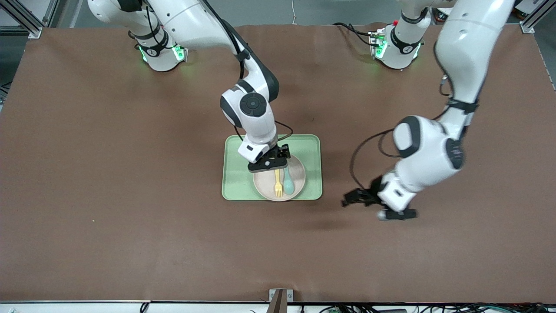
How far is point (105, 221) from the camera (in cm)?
106.6
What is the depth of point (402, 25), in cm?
111.2
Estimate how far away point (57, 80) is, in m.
1.29
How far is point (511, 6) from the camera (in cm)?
57.6
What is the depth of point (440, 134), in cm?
63.6
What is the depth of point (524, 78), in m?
1.26
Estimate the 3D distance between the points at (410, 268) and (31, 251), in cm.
134.4
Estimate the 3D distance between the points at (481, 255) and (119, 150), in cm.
142.1
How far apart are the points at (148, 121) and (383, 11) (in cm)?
224.4
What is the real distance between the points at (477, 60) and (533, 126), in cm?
83.7
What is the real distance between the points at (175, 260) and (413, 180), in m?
0.82
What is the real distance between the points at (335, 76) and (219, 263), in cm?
90.7
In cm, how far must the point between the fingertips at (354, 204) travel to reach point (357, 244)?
21.6
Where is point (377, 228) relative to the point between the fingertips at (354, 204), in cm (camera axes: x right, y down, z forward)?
12.2, 11.3, 15.0
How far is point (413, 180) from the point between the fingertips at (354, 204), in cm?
24.8
